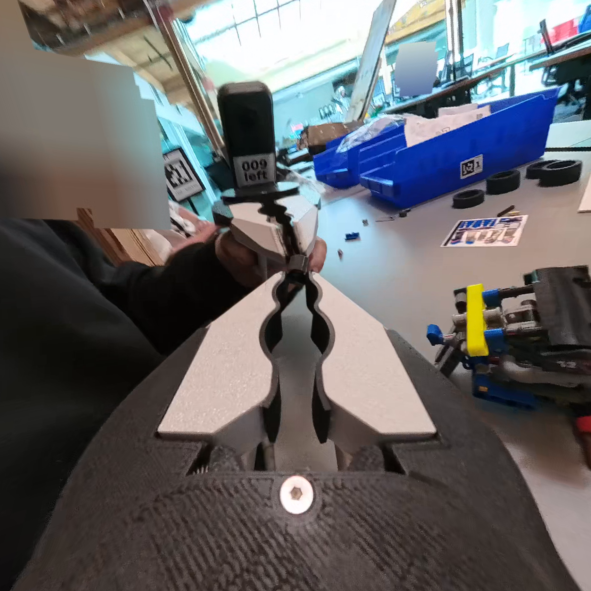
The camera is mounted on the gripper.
(1) Who's closer to the camera, the point at (551, 62) or the point at (562, 206)?
Solution: The point at (562, 206).
(2) Estimate the camera's range to the point at (583, 7). (Unit: centimetres)
Solution: 383 cm.
(3) Is the point at (398, 452) nearer the camera than the point at (568, 393) is?
Solution: Yes.
